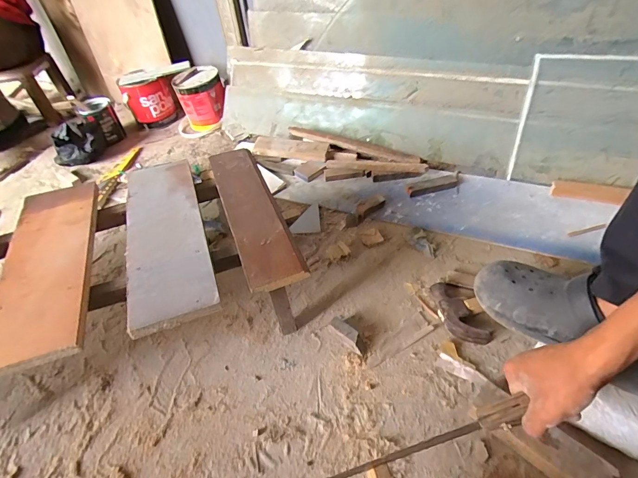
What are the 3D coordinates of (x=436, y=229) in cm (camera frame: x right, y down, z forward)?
(26.3, -2.2, 80.8)

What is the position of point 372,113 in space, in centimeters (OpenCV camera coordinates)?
(15.0, -35.2, 101.1)

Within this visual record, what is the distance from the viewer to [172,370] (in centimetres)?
63.5

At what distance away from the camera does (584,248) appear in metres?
0.738

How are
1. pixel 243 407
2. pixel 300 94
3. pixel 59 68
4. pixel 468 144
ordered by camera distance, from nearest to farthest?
pixel 243 407
pixel 468 144
pixel 300 94
pixel 59 68

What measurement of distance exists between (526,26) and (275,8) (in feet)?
2.348

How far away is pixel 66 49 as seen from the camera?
1440 mm

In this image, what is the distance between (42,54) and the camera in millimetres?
1348

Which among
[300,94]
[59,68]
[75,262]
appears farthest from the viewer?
[59,68]

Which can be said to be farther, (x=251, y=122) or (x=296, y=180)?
(x=251, y=122)

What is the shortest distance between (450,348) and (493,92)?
0.659 m

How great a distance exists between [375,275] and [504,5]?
2.323ft

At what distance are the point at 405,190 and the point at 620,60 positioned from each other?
0.540 m

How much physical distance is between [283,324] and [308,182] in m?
0.432

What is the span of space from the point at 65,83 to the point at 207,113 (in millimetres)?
769

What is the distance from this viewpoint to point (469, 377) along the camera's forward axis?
57.6 cm

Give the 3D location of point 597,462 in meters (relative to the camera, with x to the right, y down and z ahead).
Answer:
(0.359, 0.289, 0.464)

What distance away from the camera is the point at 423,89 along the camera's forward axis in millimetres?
963

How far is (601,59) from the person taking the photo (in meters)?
0.813

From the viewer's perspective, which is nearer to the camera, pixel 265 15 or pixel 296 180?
pixel 296 180

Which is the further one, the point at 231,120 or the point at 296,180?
the point at 231,120

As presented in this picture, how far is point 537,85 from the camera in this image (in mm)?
854

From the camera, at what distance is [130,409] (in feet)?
1.956
